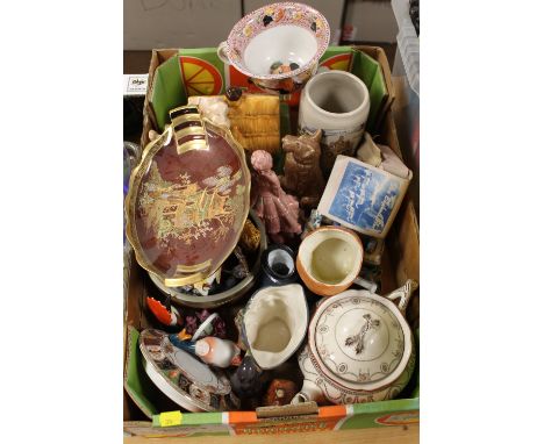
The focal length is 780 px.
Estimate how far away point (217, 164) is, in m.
0.991
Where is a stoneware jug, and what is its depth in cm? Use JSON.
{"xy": [274, 323], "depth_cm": 104.4}
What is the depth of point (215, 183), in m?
0.980
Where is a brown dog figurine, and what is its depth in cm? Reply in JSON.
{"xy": [303, 169], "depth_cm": 106.7}
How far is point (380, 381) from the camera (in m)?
0.929
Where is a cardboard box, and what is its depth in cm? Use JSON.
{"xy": [226, 77], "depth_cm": 120.0}
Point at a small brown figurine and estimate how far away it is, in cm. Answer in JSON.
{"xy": [272, 200], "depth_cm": 105.5}
